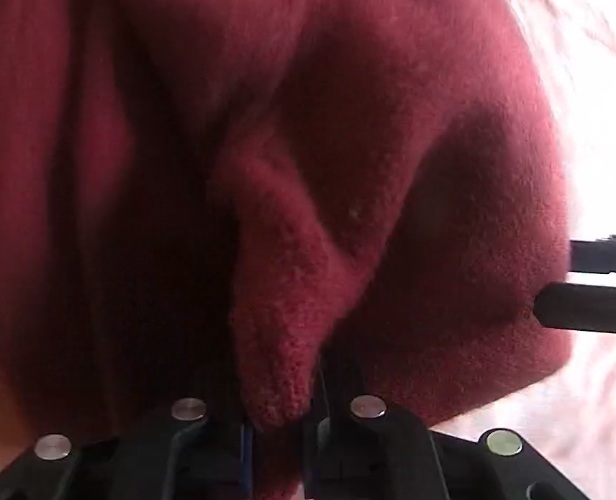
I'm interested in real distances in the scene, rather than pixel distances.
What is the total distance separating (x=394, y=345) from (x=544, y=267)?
0.221ft

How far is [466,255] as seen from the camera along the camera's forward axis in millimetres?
146

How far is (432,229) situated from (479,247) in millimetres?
19

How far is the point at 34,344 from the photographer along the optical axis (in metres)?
0.122

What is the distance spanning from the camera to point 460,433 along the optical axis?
21.3cm

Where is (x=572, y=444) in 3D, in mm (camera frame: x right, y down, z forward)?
(196, 147, 261)

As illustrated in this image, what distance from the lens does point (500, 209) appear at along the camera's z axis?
144mm

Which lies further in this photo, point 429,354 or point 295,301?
point 429,354

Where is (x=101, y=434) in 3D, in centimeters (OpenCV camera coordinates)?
(-6.9, 6.6, 13.1)

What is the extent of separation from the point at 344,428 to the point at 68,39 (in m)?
0.148

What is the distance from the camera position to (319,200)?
0.374 ft

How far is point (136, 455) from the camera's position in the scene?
6.5cm

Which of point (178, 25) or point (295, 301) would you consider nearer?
point (295, 301)

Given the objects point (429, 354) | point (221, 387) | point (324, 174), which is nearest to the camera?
point (221, 387)

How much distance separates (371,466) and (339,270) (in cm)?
5.0

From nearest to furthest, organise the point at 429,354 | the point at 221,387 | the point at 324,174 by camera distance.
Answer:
the point at 221,387
the point at 324,174
the point at 429,354

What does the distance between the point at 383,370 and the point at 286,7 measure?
0.127 meters

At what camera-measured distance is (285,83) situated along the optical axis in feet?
0.413

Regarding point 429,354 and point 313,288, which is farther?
point 429,354

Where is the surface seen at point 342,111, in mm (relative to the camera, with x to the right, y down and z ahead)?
(10, -39, 121)

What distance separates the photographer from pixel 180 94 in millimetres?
123

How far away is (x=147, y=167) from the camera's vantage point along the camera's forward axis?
12.7cm

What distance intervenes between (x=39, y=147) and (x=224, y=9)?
0.075 metres
